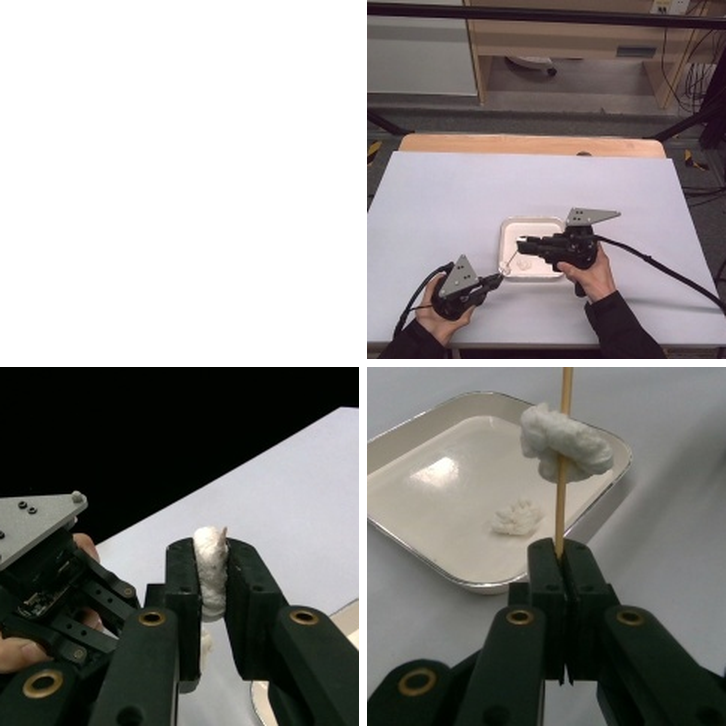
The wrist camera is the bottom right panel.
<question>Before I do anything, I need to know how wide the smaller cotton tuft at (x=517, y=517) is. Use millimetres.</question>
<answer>About 21 millimetres</answer>
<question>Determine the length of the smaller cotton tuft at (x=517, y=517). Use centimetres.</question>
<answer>About 3.2 centimetres</answer>
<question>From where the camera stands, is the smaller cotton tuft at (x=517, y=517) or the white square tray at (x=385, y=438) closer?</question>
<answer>The smaller cotton tuft</answer>
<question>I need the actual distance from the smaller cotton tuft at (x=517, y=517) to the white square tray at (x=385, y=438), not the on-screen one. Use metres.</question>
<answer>About 0.113 metres</answer>
